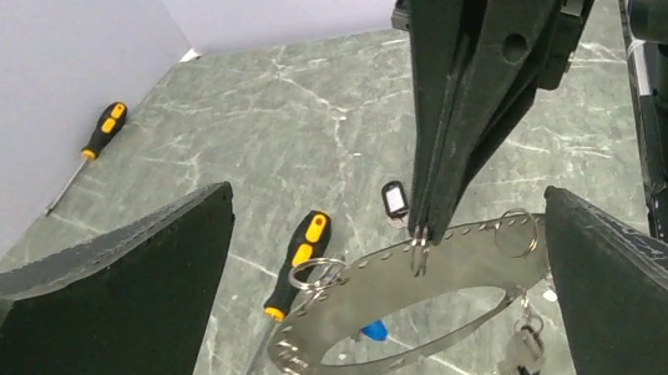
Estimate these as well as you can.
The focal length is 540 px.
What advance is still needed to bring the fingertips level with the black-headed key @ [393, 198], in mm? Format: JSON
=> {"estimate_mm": 192}
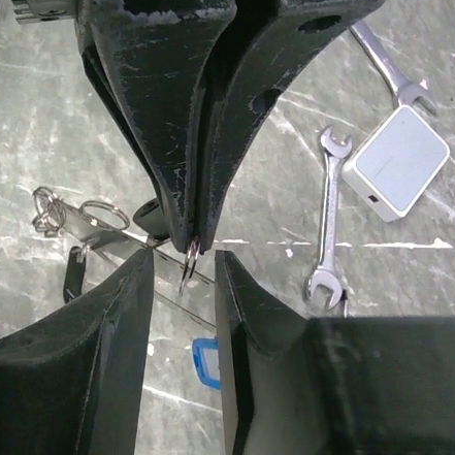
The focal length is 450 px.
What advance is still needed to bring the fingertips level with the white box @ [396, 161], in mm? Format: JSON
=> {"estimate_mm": 221}
